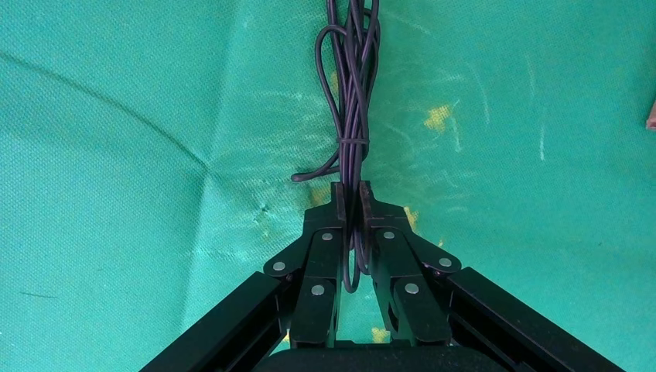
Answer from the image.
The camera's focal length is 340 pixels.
Question: Estimate the real-world distance between the spot at (162, 227) and the spot at (32, 215).
Answer: 5.9cm

Question: How far do you reckon the spot at (623, 356) is from the spot at (56, 101)?
Answer: 40.7cm

Question: The spot at (308, 180) to the spot at (25, 134), how far?
Answer: 13.2cm

Question: For this image, determine the depth of the spot at (308, 180).
Answer: 18.2cm

Question: What's the distance from my viewpoint to the spot at (623, 356)?
Answer: 26.1cm

Question: Out of the spot at (56, 101) and the spot at (557, 344), which is closer in?
Answer: the spot at (557, 344)

